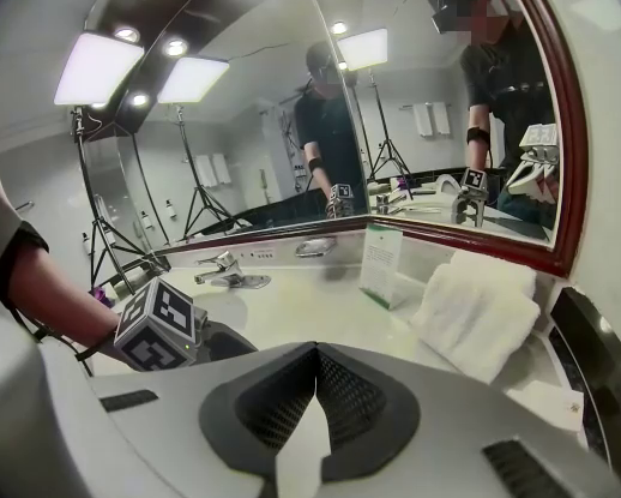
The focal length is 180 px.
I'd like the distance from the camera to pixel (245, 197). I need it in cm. 227.6 cm
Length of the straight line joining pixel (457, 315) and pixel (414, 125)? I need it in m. 2.243 m
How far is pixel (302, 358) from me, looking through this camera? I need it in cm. 8.8 cm
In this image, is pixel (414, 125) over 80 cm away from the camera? yes
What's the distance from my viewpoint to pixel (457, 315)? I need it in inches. 6.5 in
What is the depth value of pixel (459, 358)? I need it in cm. 15.2 cm
